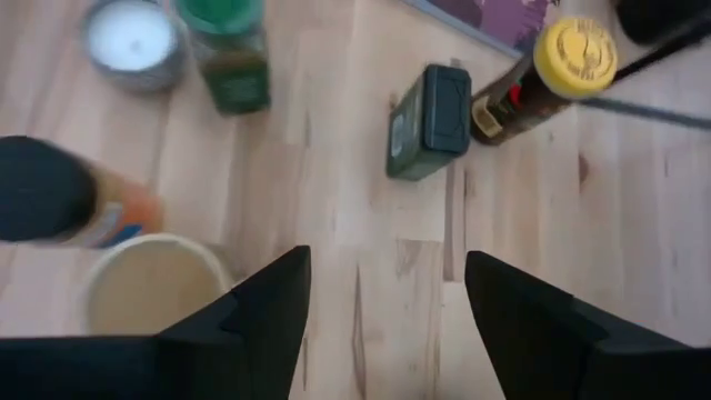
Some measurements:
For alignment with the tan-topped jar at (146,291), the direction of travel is left.
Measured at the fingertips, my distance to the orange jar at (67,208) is 5.5 inches.
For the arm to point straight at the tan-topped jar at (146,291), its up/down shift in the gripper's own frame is 1.3 inches down.
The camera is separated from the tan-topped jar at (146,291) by 6.0 inches.
